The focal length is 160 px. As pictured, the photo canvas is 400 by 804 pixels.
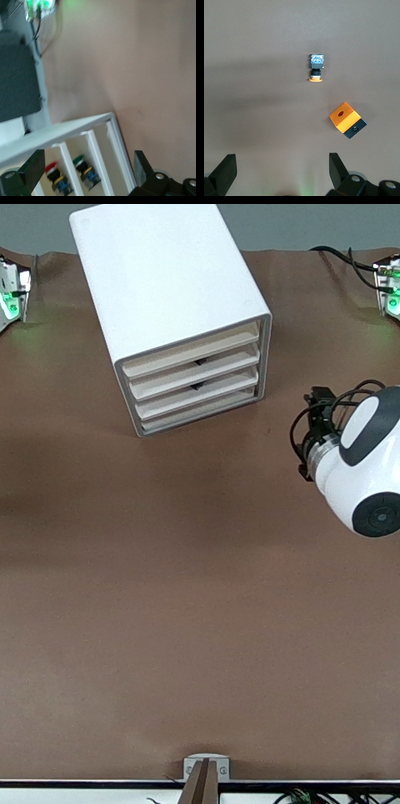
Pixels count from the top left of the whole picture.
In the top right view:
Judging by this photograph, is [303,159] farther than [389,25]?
Yes

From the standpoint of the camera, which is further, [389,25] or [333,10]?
[389,25]

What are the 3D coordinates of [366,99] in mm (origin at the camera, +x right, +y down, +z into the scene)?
(209, 5, 525)

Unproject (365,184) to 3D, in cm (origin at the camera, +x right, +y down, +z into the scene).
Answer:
(4.1, 5.5, 10.3)

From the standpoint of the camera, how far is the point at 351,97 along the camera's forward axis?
518 mm

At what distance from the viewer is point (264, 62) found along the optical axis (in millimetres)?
452

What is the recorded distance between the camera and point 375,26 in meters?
0.452

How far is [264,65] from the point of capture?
45.5 centimetres

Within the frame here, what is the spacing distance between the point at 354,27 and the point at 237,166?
1.966 feet

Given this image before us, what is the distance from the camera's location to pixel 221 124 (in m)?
0.501

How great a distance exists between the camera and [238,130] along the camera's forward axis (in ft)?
1.692

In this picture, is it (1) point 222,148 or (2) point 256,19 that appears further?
(1) point 222,148

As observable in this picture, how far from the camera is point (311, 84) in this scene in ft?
1.603

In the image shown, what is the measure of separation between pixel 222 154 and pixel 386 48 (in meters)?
0.634

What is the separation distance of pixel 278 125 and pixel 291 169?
195 millimetres

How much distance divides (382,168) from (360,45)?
0.485m

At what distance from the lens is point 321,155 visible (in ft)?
1.914
